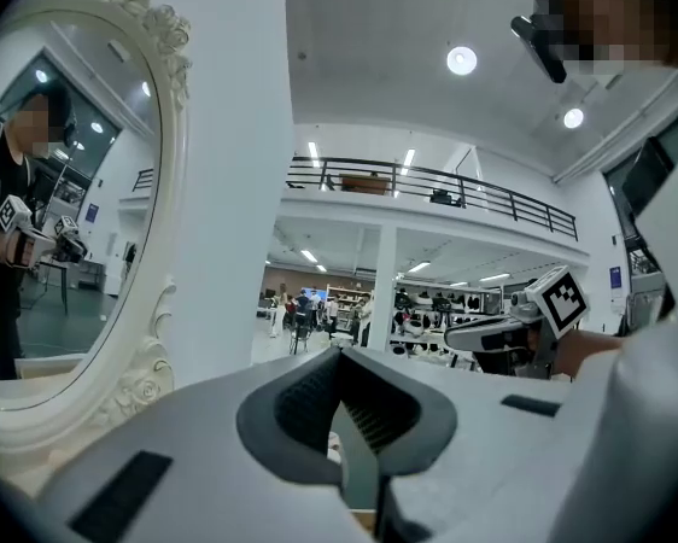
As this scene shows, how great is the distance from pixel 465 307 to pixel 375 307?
171.4cm

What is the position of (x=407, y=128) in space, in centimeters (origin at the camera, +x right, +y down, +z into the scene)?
(147.8, -303.3, 310.8)

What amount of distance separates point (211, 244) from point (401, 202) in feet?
8.973

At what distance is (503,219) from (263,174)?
380.3 cm

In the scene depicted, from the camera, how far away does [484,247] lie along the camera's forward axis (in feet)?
9.353

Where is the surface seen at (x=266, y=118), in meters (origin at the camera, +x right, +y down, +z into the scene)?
(-0.279, -0.582, 0.534)

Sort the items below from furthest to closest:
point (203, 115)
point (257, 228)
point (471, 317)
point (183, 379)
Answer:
point (471, 317), point (257, 228), point (183, 379), point (203, 115)

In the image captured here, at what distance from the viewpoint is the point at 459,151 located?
347.9 centimetres

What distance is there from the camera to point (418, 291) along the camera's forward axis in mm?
2990

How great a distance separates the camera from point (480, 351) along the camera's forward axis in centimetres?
18.9

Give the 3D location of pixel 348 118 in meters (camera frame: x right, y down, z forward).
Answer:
(0.210, -3.294, 3.188)

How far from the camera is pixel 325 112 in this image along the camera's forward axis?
3.140 m

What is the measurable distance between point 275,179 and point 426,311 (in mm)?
2558

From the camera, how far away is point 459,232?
2.598 m

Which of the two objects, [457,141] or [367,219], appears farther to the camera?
[457,141]

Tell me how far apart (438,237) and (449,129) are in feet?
8.304

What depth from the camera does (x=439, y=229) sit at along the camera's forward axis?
8.568 feet

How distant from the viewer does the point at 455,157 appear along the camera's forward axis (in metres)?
3.661

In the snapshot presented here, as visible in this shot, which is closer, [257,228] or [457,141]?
[257,228]

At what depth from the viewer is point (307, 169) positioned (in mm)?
3062

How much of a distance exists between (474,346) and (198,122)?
0.634 metres

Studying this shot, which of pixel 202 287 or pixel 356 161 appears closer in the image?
pixel 202 287

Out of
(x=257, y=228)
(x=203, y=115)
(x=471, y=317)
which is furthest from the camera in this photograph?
(x=471, y=317)
